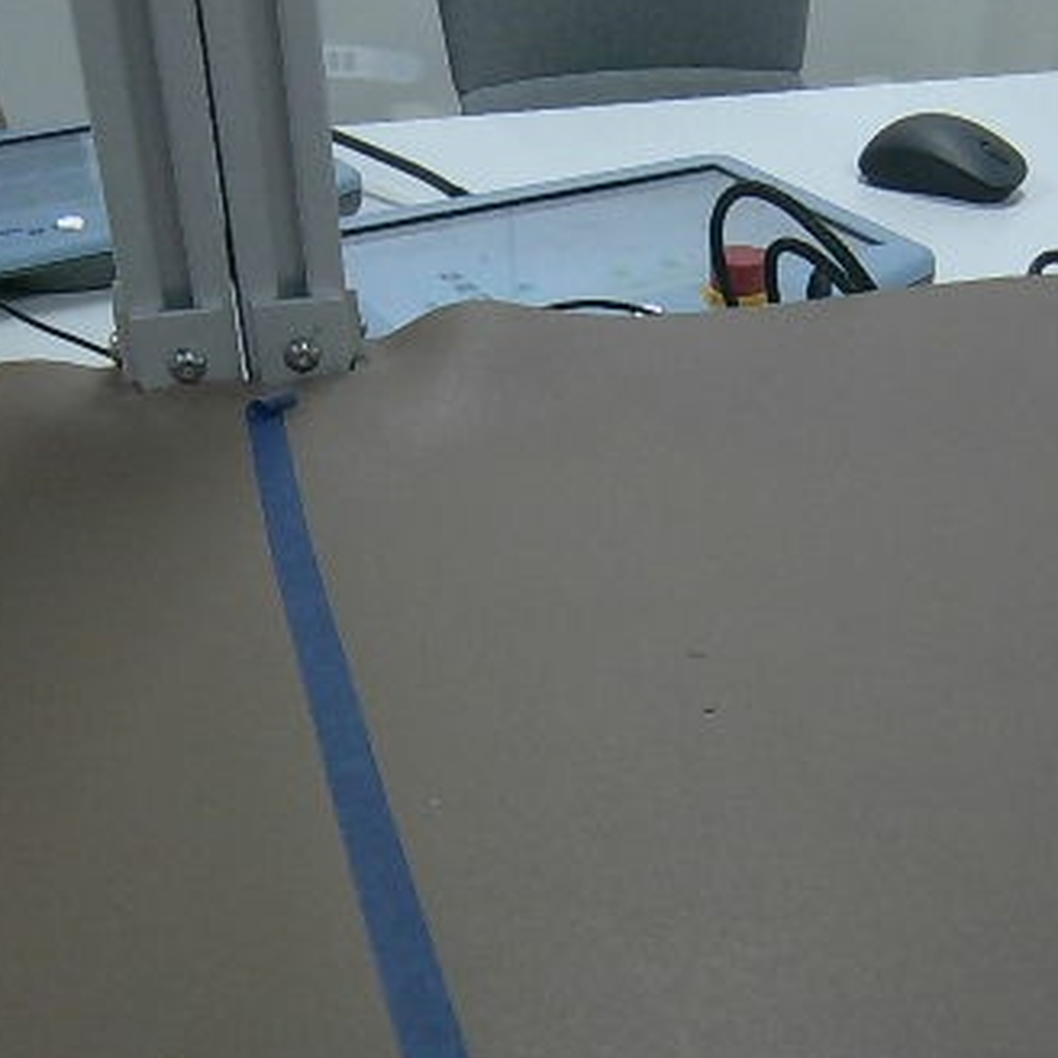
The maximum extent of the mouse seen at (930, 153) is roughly 9.9 centimetres.
